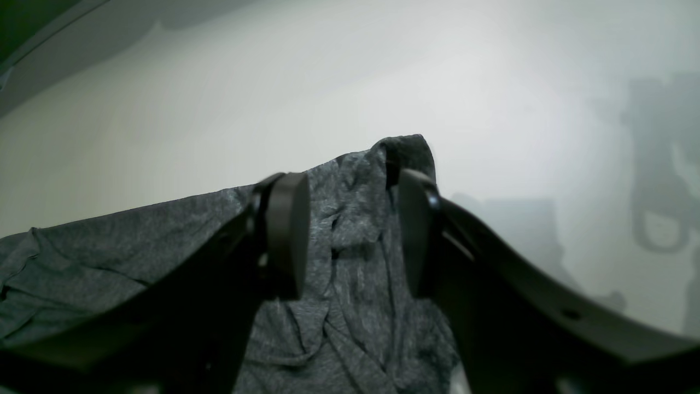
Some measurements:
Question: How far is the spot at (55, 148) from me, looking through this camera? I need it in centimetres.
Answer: The camera is 45.8 cm from the spot at (55, 148).

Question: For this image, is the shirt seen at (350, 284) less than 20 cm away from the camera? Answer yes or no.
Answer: No.

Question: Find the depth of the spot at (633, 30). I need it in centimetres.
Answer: It's 26.4 cm away.

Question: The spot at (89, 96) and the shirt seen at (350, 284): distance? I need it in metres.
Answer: Straight line: 0.520 m.

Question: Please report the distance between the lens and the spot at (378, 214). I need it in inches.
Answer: 10.2 in from the camera.

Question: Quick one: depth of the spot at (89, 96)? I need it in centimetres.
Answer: About 46.9 cm.

